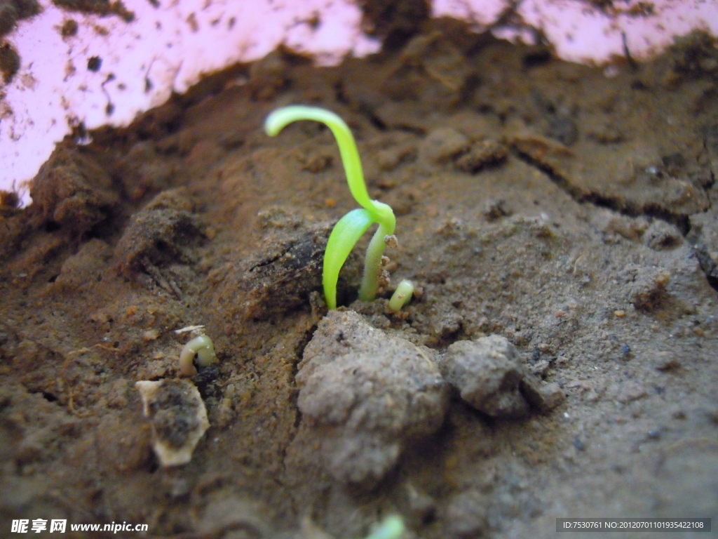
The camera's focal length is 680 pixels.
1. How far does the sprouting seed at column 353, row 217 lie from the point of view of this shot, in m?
0.076 m, roughly.
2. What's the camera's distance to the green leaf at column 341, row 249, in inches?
Somewhere near 3.0 in.
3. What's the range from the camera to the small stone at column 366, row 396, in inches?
That's 2.5 in.
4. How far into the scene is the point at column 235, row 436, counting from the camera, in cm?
It's about 7.2 cm away.
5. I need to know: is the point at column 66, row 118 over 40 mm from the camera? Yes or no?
yes
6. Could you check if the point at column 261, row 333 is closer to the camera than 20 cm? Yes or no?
yes
